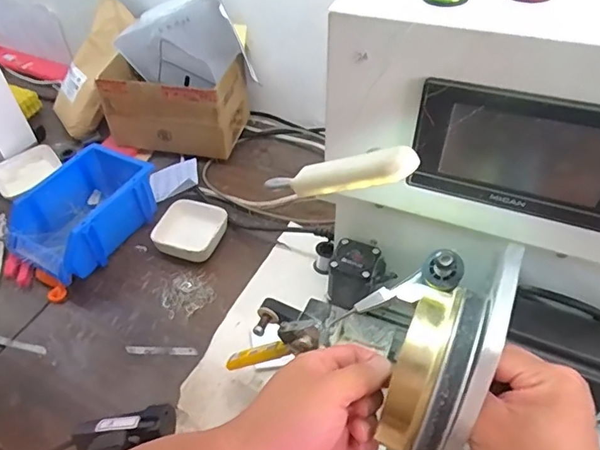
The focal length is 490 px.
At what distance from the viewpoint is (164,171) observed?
0.755 meters

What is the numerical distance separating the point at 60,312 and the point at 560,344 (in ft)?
1.704

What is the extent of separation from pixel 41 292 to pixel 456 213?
1.617 ft

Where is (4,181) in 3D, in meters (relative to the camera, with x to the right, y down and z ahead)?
(-0.460, -0.068, 0.727)

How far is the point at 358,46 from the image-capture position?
1.079 ft

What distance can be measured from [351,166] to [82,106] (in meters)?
0.691

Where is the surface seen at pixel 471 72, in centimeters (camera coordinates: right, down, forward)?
(10.2, -9.2, 31.2)

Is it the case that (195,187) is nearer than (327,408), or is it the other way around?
(327,408)

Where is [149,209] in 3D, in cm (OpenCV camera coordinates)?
(-21.3, -2.2, 67.8)

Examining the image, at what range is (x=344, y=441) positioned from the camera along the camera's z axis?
1.191 feet

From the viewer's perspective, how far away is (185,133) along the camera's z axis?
747mm

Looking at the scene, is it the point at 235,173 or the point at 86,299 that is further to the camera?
the point at 235,173

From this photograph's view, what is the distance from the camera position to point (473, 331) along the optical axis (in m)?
0.317

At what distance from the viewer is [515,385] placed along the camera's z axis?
12.94 inches

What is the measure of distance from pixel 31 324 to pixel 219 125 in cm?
36.0

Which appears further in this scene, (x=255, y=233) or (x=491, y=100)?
(x=255, y=233)

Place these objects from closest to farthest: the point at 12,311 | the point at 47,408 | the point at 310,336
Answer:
1. the point at 310,336
2. the point at 47,408
3. the point at 12,311

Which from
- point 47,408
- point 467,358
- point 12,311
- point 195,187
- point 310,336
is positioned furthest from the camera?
point 195,187

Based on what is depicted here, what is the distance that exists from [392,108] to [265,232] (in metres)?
0.335

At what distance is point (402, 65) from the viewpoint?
32.9 cm

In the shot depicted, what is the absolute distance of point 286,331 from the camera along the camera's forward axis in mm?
407

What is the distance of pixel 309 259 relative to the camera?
2.074ft

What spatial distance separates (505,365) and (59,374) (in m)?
0.442
